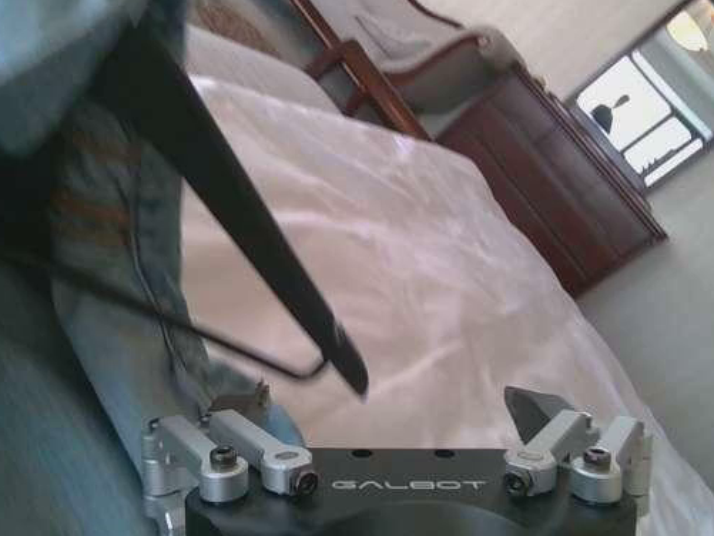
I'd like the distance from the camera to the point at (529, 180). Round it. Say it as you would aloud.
Nine feet
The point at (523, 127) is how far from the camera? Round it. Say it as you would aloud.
Nine feet
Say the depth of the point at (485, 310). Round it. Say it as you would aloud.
Three feet
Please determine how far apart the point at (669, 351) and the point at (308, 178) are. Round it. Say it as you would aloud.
Ten feet
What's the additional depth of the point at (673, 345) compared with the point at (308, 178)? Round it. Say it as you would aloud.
Eight feet
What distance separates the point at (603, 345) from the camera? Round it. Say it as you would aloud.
Four feet
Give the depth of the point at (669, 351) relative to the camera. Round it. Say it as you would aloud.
Ten feet
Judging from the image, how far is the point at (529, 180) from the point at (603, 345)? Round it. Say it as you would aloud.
Six feet
